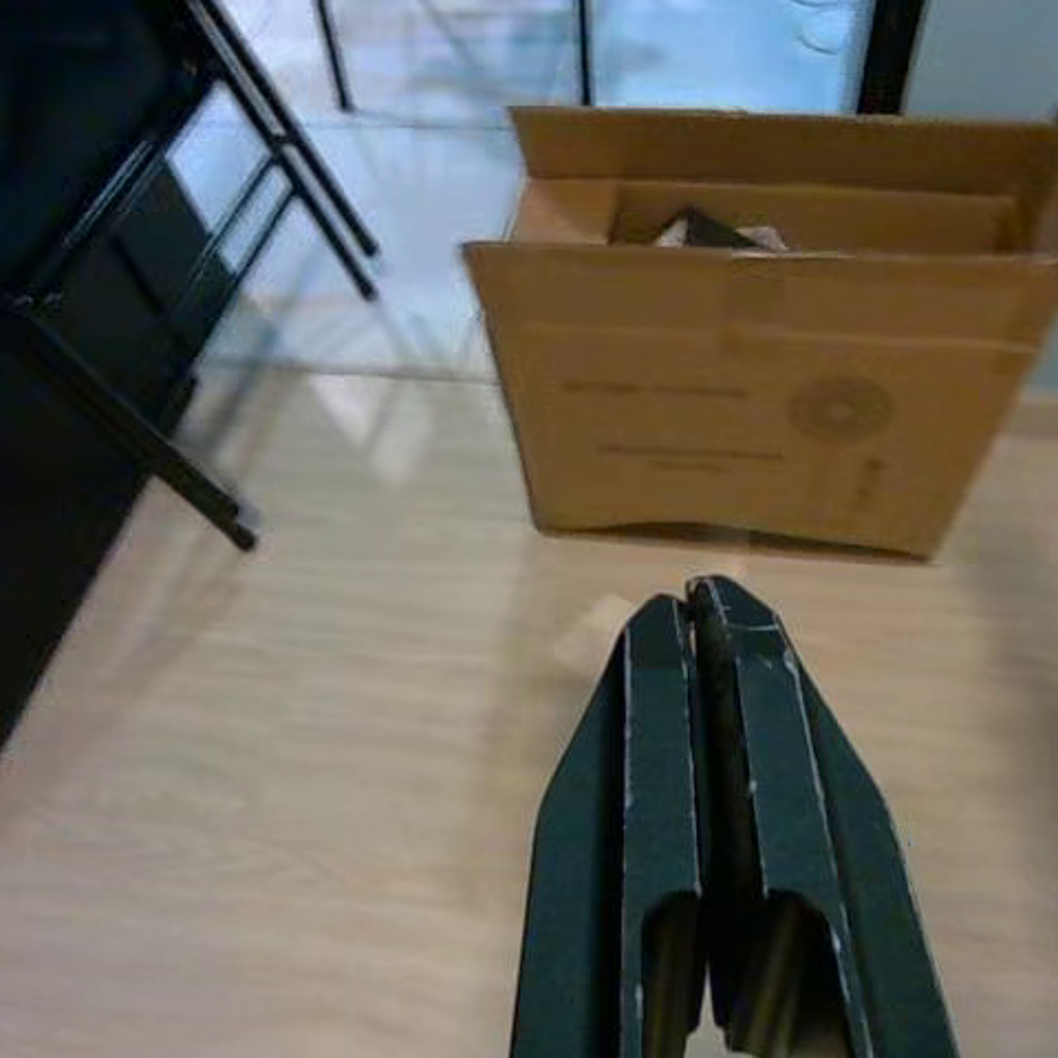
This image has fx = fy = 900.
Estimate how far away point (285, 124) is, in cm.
97.1
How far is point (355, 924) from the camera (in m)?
0.77
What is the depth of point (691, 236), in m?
0.79
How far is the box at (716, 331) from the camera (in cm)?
65.6
